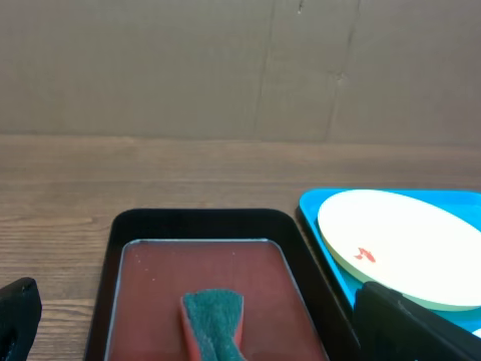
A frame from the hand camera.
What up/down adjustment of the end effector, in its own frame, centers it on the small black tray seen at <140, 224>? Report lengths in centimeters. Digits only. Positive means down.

11.9

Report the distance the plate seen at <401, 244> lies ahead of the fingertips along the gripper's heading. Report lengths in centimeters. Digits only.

23.4

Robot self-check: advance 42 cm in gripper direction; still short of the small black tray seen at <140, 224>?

No.

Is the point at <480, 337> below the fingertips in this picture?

Yes.

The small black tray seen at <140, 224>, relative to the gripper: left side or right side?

left

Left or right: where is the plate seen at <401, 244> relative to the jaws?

right

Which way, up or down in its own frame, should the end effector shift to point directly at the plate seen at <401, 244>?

down

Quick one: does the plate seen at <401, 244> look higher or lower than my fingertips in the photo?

Higher.

